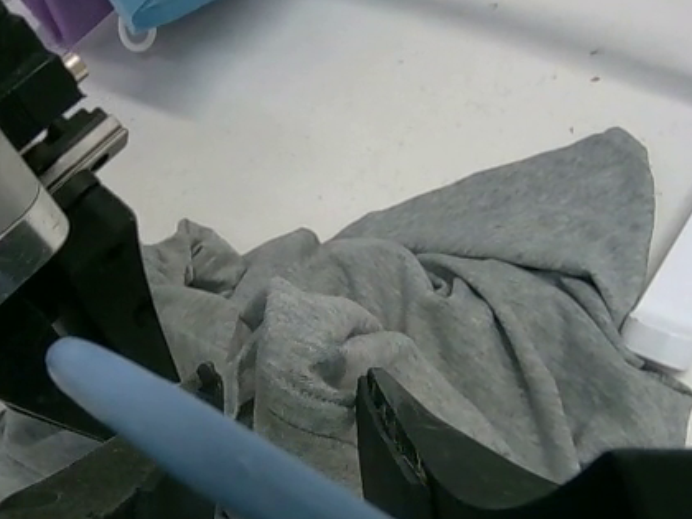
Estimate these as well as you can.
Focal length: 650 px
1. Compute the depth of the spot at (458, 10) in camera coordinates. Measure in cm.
48.3
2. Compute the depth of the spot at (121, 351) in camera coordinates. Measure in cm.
17.7
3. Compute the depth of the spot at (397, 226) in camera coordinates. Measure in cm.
36.6
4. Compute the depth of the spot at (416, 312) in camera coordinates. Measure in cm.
27.8
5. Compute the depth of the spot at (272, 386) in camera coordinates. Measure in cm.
23.0
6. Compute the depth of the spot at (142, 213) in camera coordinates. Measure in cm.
41.7
